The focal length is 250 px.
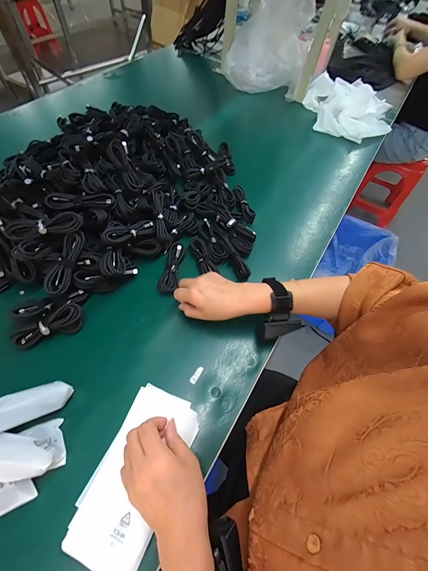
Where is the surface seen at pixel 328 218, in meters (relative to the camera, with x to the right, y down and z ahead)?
(0.278, -0.164, 0.608)

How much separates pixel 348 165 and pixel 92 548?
0.953 meters

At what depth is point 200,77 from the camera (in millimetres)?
1177

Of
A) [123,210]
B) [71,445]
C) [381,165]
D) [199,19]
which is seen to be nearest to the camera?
[71,445]

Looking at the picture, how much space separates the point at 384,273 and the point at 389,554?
0.312 metres

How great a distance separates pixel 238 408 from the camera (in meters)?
0.381

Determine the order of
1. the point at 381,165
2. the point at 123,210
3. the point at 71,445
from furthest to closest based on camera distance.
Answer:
the point at 381,165 > the point at 123,210 > the point at 71,445

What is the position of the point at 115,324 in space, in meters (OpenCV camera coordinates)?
(-0.172, 0.068, 0.434)

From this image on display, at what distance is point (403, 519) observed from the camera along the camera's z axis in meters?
0.169

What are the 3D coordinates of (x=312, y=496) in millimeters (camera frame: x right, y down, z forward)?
(87, 185, 218)

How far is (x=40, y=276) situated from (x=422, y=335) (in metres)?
0.572

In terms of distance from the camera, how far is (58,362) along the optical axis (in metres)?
0.396

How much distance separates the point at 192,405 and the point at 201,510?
131 millimetres

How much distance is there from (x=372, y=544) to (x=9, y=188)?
24.67 inches

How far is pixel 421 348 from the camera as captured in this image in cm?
26.9

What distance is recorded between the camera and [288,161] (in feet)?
2.930

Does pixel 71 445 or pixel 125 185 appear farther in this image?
pixel 125 185

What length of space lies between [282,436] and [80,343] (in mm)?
334

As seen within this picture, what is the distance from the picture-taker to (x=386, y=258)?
1254 mm

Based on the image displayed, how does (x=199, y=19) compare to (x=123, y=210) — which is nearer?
(x=123, y=210)

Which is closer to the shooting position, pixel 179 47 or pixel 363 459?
pixel 363 459

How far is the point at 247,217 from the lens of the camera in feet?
1.901

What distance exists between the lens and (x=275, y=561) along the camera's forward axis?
0.212 m
